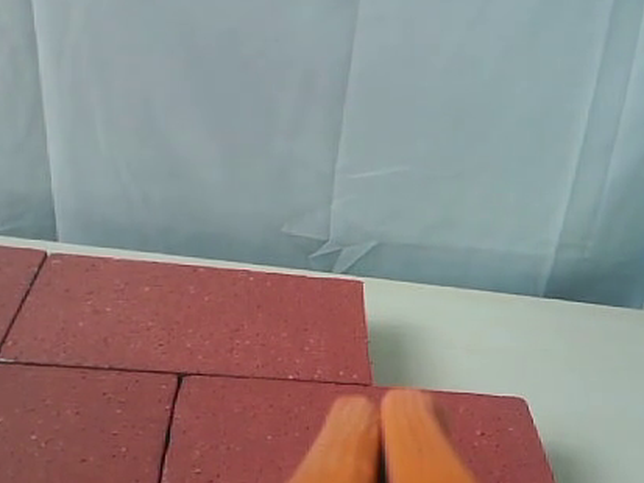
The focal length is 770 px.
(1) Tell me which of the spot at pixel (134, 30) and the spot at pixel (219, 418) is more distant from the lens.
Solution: The spot at pixel (134, 30).
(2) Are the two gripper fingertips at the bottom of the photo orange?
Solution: Yes, both of the fingertips are orange.
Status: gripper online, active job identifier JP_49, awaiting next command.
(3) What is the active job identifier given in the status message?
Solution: The active job identifier is JP_49.
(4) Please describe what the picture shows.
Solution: The picture shows reddish bricks laid side by side on a pale surface, with orange gripper fingertips in the foreground and a pale bluish sheet hanging behind.
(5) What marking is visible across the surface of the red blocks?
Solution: Small, lighter speckles
